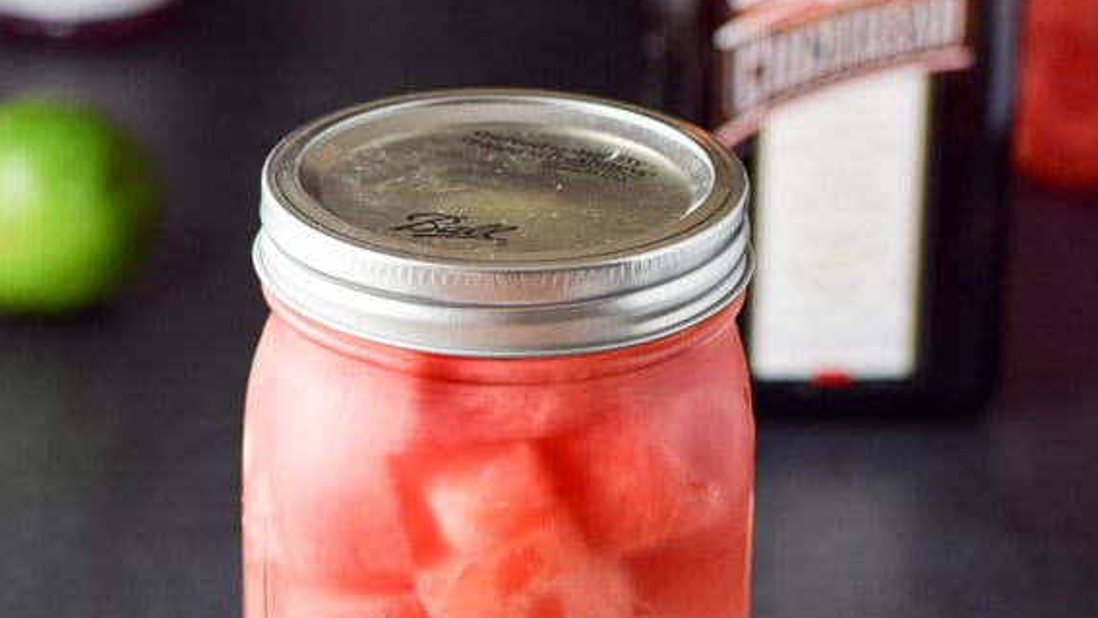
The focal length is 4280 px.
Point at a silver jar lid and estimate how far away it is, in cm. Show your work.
Pixel: (502, 223)
Edge pixels: (262, 219), (748, 227)
Span in the image = √((748 − 262)² + (227 − 219)²) = 486 px
Actual span ≈ 8.7 cm
Distance from the camera = focal length × actual span ÷ span in the image = 4280 × 8.7 ÷ 486 = 76.6 cm
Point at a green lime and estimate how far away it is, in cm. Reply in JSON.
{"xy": [39, 206], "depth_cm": 109.6}
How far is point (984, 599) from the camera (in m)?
0.988
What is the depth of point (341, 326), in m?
0.757
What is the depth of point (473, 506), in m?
0.760
